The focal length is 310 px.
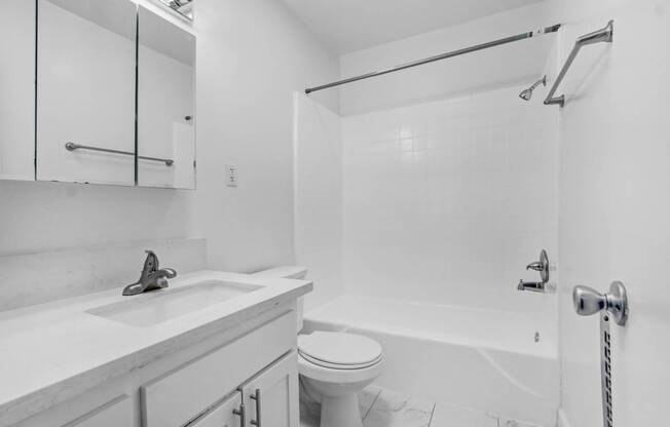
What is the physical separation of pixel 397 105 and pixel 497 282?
1578 mm

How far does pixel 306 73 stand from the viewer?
2.33m

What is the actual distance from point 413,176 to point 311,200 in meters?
0.86

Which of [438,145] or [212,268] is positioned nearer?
[212,268]

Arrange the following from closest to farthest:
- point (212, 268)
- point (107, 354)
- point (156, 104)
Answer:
1. point (107, 354)
2. point (156, 104)
3. point (212, 268)

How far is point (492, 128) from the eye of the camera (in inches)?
89.2

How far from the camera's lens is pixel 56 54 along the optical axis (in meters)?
0.97

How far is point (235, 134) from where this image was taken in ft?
5.55

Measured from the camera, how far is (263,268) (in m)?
1.88

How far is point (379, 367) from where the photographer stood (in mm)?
1438

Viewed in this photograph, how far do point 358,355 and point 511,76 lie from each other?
6.96 feet

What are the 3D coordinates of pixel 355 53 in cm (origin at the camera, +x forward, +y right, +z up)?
(272, 17, 140)

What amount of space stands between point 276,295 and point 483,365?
51.3 inches

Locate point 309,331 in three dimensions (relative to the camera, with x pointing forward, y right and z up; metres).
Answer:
(2.06, -0.17, -0.78)

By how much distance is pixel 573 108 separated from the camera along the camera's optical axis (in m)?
1.21

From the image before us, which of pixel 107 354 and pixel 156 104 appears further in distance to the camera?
pixel 156 104

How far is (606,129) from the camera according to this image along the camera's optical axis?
31.6 inches

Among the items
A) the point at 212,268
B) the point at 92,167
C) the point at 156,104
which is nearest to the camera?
the point at 92,167

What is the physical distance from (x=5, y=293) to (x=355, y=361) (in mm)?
1215

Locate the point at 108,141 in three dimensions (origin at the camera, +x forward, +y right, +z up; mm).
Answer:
(1103, -801, 256)

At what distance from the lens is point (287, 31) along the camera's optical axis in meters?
2.11

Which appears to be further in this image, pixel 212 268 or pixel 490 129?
pixel 490 129

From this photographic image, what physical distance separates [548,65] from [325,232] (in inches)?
71.5
